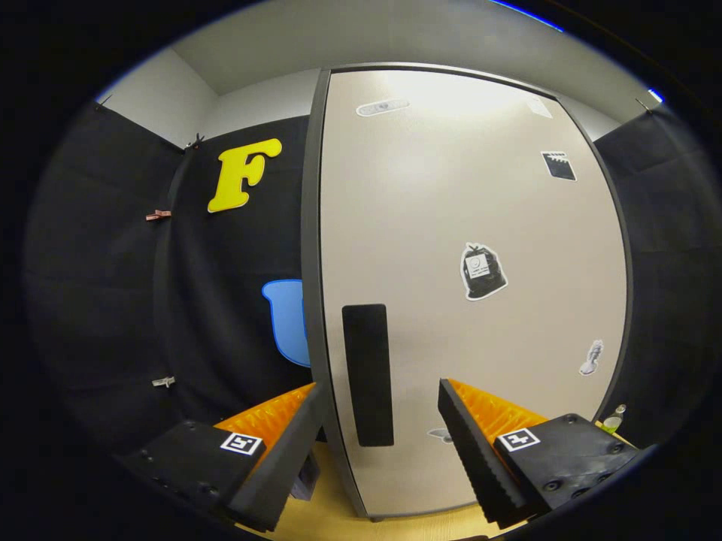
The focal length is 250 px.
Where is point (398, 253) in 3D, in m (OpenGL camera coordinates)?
(0.031, 0.016, -0.205)

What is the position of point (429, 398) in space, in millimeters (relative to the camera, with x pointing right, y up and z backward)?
(62, -137, -194)

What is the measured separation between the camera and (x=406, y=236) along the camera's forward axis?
0.206 m

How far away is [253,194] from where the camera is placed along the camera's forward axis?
30.82 inches

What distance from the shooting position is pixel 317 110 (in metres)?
0.222

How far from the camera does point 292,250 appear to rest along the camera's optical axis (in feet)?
2.500

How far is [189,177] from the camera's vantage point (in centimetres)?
78.4

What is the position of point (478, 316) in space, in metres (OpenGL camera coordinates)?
(0.104, -0.047, -0.197)

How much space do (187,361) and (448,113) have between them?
1.017 meters

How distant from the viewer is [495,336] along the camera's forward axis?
19.5 centimetres

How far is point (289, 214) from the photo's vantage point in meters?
0.778

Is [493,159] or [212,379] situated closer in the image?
[493,159]

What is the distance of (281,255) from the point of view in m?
0.758

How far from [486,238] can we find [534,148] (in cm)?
15.9

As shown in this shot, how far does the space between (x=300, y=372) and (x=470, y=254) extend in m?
0.676

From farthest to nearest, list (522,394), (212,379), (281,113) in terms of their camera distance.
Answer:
(281,113) > (212,379) > (522,394)

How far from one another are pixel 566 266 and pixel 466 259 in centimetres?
12.3

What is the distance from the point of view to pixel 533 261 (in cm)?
19.6

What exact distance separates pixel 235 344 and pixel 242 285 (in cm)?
22.2

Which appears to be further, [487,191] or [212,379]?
[212,379]

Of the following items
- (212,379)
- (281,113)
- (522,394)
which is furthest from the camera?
(281,113)

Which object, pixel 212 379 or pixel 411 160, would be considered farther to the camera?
pixel 212 379

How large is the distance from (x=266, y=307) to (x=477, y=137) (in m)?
0.732
